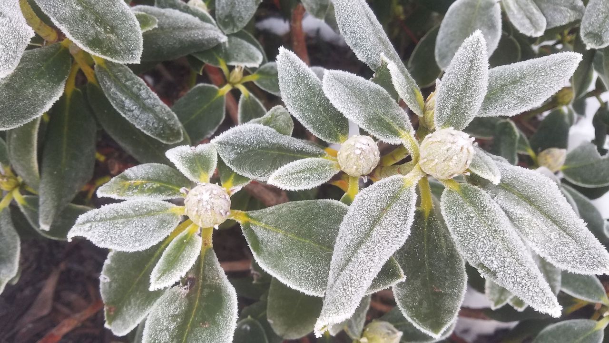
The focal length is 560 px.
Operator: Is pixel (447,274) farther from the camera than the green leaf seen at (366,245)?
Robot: yes
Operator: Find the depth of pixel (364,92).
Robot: about 27.1 cm
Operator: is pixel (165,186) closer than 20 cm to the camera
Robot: no
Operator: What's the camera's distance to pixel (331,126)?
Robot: about 29.7 cm
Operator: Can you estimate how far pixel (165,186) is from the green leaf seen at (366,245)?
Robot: about 12.9 cm
